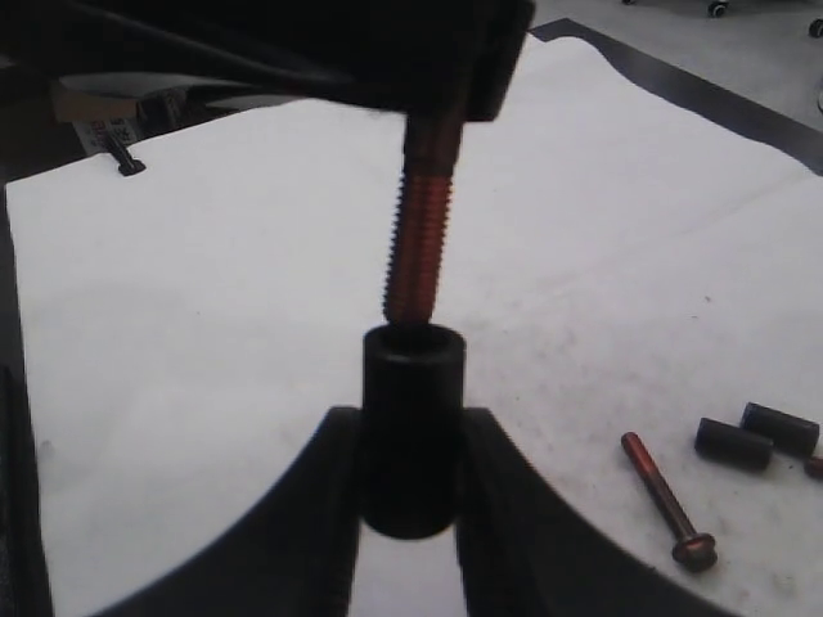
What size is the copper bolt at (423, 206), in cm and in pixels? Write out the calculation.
Real span ≈ 3.5 cm
Endpoints: (409, 324), (435, 117)
Span in pixels = √((435 - 409)² + (324 - 117)²) = 209 px
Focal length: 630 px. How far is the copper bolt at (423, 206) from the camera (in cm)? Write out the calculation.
Distance = focal length × real span / span in pixels = 630 × 3.5 / 209 = 10.6 cm
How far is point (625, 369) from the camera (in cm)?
38.6
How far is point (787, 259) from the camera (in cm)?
44.6
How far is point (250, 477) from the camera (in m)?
0.351
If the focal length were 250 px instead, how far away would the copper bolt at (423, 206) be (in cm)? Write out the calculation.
Distance = focal length × real span / span in pixels = 250 × 3.5 / 209 = 4.2 cm
